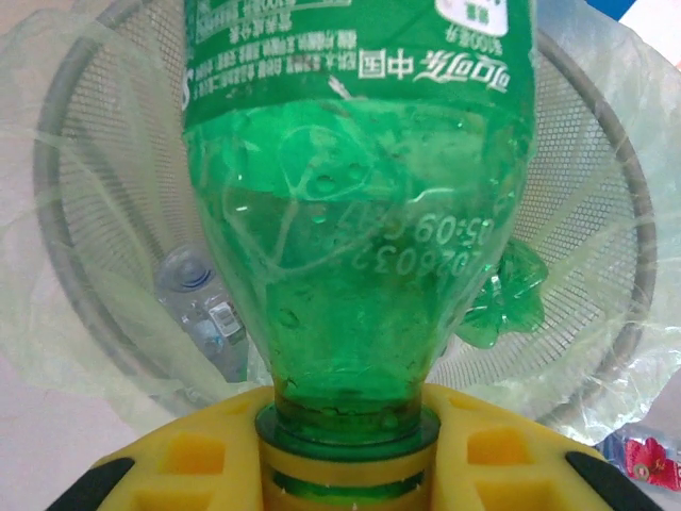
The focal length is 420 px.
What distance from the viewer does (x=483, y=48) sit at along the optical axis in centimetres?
6.1

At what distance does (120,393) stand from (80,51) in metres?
0.137

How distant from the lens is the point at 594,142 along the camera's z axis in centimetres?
21.5

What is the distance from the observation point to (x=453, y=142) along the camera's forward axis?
0.061 m

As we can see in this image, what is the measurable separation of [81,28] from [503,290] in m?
0.222

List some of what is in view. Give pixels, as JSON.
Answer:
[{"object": "clear bottle", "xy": [201, 309]}, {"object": "mesh-walled bin", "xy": [580, 191]}]

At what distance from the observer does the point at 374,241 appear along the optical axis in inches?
2.42

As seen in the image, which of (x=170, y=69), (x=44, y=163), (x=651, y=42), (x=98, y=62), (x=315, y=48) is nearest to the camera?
(x=315, y=48)

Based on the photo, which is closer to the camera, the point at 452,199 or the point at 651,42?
the point at 452,199

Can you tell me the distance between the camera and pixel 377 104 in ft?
0.189

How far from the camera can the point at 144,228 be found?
0.234 m

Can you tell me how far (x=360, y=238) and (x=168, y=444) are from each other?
0.045 meters

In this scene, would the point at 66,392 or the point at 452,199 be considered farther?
the point at 66,392

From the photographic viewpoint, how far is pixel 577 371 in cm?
14.9

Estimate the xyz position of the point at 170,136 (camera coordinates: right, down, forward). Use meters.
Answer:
(-0.098, -0.068, 0.240)

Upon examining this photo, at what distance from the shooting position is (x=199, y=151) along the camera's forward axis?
0.068 meters

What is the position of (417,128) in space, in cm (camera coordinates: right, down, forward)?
(1.1, -1.8, 5.9)

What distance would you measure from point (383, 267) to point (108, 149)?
16.9cm
